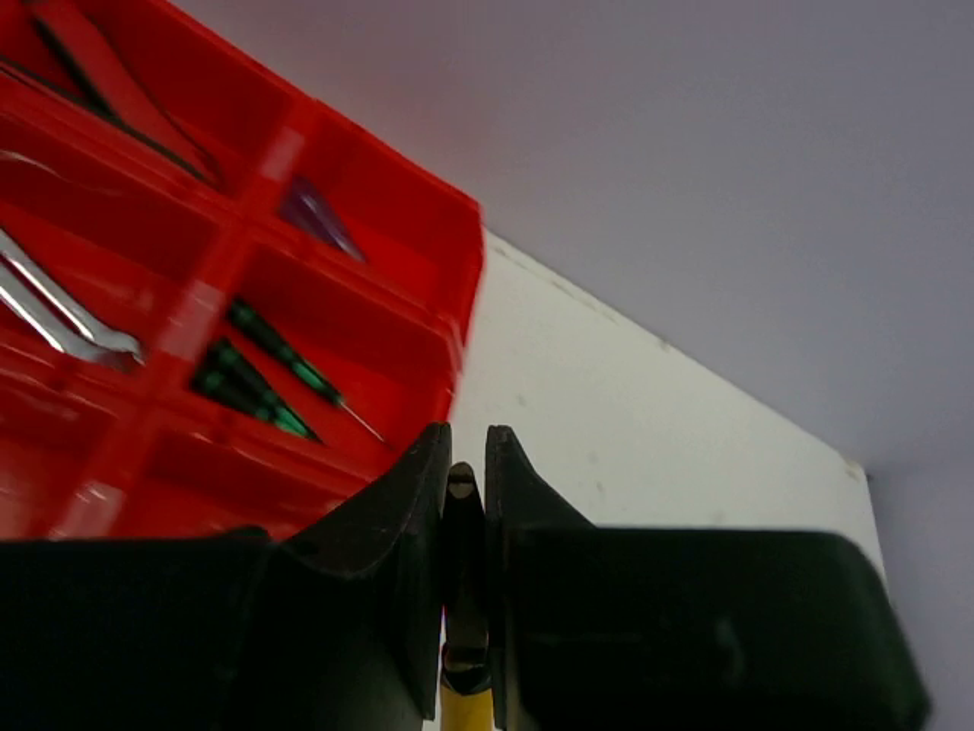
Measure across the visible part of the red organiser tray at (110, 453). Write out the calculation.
Real size ≈ 28.7 cm
Opposite edges: (46, 269), (480, 269)
Apparent size = 480 − 46 = 434 px
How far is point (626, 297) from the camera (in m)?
0.625
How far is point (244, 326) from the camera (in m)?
0.383
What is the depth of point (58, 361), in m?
0.255
